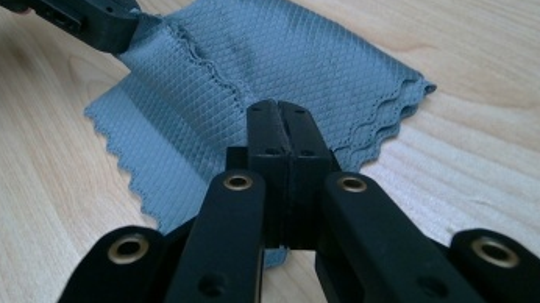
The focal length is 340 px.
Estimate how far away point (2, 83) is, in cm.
20.4
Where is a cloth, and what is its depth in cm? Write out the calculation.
Location: (242, 50)
Opposite edges: (109, 138), (377, 49)
Span in pixels = √((377 - 109)² + (138 - 49)²) = 282 px
Physical span ≈ 13.1 cm
Depth = focal length × physical span / span in pixels = 340 × 13.1 / 282 = 15.8 cm
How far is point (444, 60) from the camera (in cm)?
15.5
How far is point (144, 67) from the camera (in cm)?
15.2
